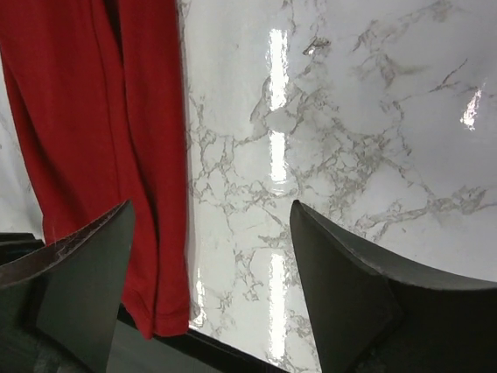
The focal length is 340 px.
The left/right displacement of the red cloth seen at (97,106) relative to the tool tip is 8.1 centimeters left.
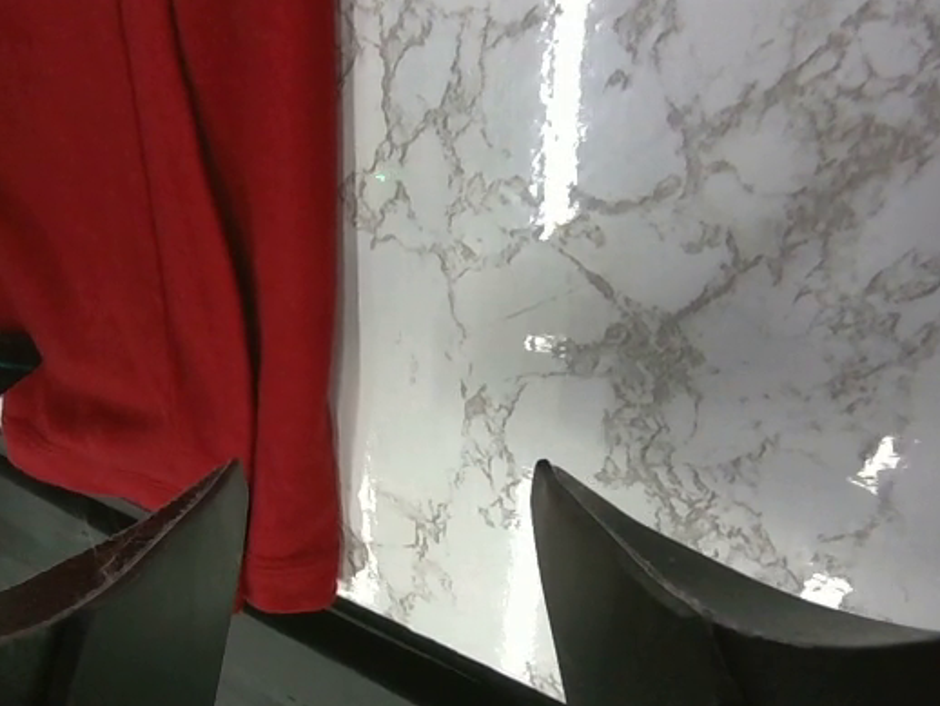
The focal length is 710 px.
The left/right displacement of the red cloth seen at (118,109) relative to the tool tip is 7.3 centimeters left.
